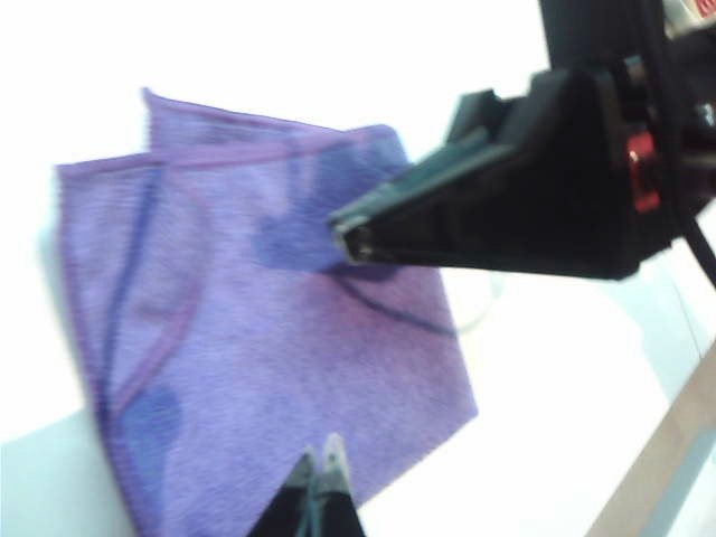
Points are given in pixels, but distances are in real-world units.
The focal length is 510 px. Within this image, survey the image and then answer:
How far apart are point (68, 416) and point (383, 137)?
0.17m

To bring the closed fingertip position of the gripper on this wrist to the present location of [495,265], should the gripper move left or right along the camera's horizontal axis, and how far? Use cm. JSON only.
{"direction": "right", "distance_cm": 4.7}

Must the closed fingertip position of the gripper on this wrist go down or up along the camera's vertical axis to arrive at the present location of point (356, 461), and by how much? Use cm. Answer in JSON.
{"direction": "down", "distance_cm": 4.3}

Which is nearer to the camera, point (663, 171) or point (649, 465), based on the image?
point (663, 171)

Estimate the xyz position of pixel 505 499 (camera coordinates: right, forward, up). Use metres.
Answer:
(0.076, 0.281, -0.126)

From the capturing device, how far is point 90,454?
0.539ft

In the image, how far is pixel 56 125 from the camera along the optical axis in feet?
0.58

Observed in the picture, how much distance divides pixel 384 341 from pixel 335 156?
88 mm

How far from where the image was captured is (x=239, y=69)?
227 millimetres

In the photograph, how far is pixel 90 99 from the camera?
7.29 inches

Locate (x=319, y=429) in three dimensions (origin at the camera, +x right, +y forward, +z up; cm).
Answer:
(-1.9, 20.1, -6.3)

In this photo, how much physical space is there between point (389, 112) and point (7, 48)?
6.87 inches

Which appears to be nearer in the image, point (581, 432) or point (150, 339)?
point (150, 339)

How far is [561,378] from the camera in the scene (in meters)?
0.34

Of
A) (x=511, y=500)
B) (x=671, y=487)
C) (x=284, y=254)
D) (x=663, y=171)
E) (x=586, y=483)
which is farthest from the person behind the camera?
(x=671, y=487)

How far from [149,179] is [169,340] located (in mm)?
57

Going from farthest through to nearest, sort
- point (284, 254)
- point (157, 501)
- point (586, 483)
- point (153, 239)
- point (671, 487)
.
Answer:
point (671, 487), point (586, 483), point (284, 254), point (153, 239), point (157, 501)

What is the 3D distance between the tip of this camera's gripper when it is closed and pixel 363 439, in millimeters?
127

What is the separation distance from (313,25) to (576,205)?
17.7 cm

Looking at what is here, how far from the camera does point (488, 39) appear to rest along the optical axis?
358mm

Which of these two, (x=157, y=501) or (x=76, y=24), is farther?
(x=76, y=24)

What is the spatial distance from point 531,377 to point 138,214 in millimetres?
245

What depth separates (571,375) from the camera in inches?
13.53

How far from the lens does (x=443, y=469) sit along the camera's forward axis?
0.842 feet

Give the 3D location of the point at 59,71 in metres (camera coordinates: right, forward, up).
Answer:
(-0.109, 0.181, 0.071)

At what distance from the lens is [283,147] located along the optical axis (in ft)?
0.71

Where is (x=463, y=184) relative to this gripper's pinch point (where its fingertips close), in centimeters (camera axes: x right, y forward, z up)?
(3.7, 5.2, 6.3)
